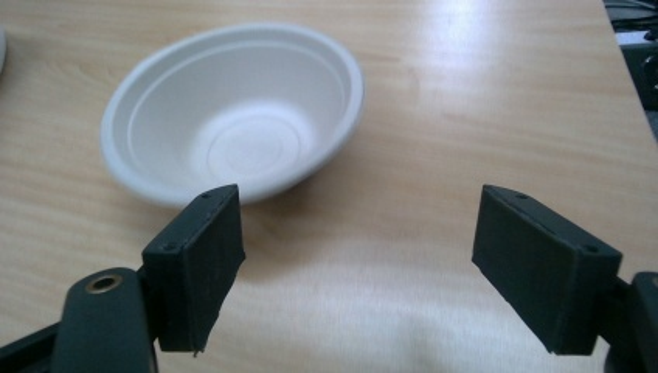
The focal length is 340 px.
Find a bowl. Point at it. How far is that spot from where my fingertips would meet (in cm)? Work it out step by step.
Where the fingertips would meet: pixel (355, 205), depth ≈ 11.2 cm
Bowl: pixel (233, 111), depth ≈ 21.8 cm
Forward = object depth - fingertip depth = 21.8 - 11.2 = 10.6 cm
Right of the fingertips ≈ -7.0 cm
Down from the fingertips ≈ -5.5 cm
Straight-line distance = √(forward² + right² + down²) = √(10.6² + (-7.0)² + (-5.5)²) = 13.8 cm
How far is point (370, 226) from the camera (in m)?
0.172
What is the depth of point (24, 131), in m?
0.235
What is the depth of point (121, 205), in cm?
19.1
